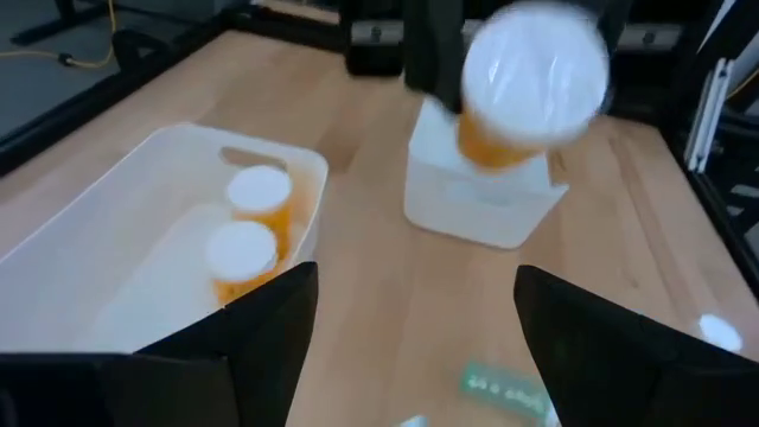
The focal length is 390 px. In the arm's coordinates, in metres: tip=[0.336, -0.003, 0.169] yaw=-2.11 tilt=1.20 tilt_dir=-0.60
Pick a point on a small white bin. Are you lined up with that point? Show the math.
Small white bin: pixel (107, 286)
Spot straight below the gripper: below the image
Offset right in the image ≈ -0.183 m
Offset up in the image ≈ 0.100 m
Image right, in the arm's axes = (cos(yaw), sin(yaw)) = (cos(-2.11), sin(-2.11)) = (-0.513, -0.858)
Image up, in the arm's axes = (-sin(yaw), cos(yaw)) = (0.858, -0.513)
Move = offset right × image right + offset up × image up = -0.183 × (-0.513, -0.858) + 0.100 × (0.858, -0.513) = (0.180, 0.106) m
New position = tip + move = (0.336, -0.003) + (0.180, 0.106) = (0.516, 0.103) m
Distance to move = √(0.180² + 0.106²) = 0.209 m
Lined up (within 0.02 m)? 0.209 ≥ 0.02, so no
